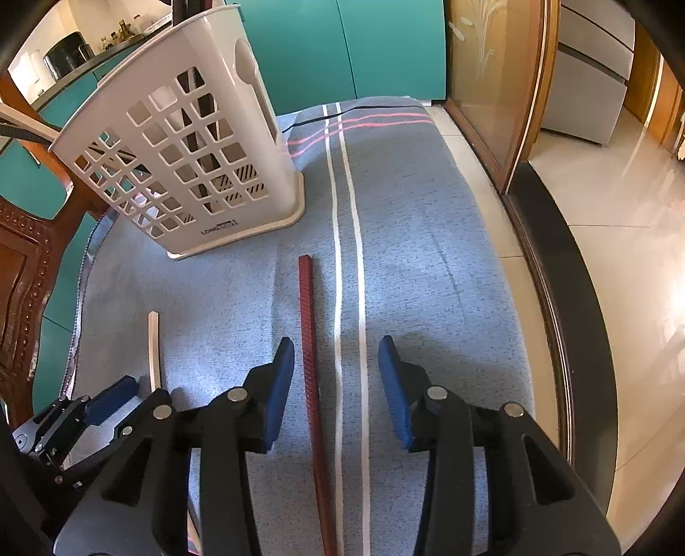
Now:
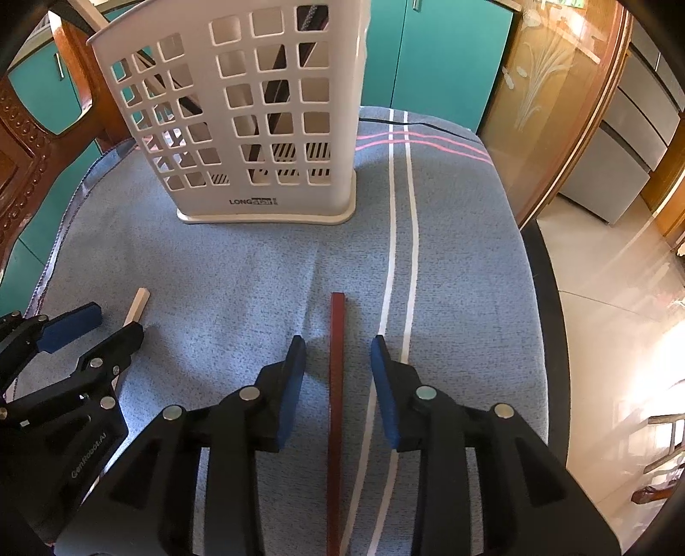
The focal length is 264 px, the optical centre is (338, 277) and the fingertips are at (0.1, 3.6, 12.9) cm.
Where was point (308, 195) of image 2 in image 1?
[257, 209]
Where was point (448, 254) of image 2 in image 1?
[387, 221]
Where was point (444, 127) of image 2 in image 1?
[377, 103]
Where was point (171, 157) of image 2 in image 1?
[145, 213]
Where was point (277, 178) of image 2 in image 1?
[227, 204]
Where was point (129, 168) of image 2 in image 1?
[121, 228]
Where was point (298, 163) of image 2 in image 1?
[236, 187]
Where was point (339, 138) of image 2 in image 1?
[257, 157]
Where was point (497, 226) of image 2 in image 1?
[433, 180]
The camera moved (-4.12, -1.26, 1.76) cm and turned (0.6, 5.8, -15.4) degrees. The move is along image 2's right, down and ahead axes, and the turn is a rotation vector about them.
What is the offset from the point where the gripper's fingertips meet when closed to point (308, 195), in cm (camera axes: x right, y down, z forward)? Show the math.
Same point in image 1: (257, 209)
Lens distortion: small
With the camera's turn undone = (257, 209) rotated by (-0.6, -5.8, 15.4) degrees = (249, 186)
Parallax in x = 249 − 308 = -59 px
Pixels from centre = 249 − 338 = -89 px
Depth = (focal length × move right − pixels from centre × move ahead) / parallax = (264 × (-4.12) − (-89) × 1.76) / (-59) = (-1087.68 − (-156.64)) / (-59) = -931.04 / (-59) = 15.8 cm
Right of the camera ≈ -1.9 cm
Down from the camera ≈ -5.1 cm
Offset = (right, down, depth) − fingertips = (-1.9, -5.1, 15.8) − (0.1, 3.6, 12.9) = (-2.0, -8.7, 2.9) cm
Between the fingers? no
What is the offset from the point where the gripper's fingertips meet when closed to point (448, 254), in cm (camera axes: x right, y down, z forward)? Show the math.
Same point in image 1: (387, 221)
Lens distortion: too large to triangulate
Depth by eye ≈ 14.6 cm
Right of the camera ≈ 6.5 cm
Down from the camera ≈ -1.4 cm
Offset = (right, down, depth) − fingertips = (6.5, -1.4, 14.6) − (0.1, 3.6, 12.9) = (6.4, -5.0, 1.7) cm
Between the fingers? no
